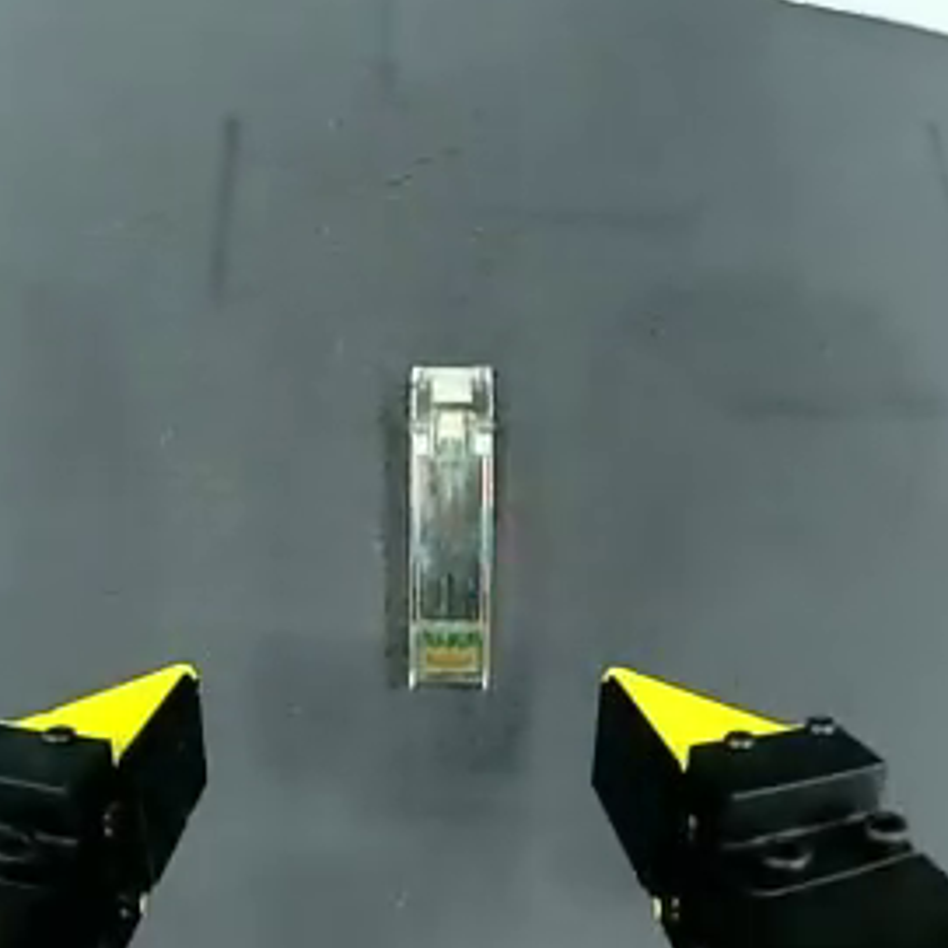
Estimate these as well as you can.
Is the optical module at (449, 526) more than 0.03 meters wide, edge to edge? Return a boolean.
false
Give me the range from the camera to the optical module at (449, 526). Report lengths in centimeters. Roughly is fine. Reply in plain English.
The optical module at (449, 526) is at a depth of 13 centimeters.
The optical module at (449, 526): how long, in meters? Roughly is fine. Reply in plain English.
At full length, the optical module at (449, 526) measures close to 0.06 meters.
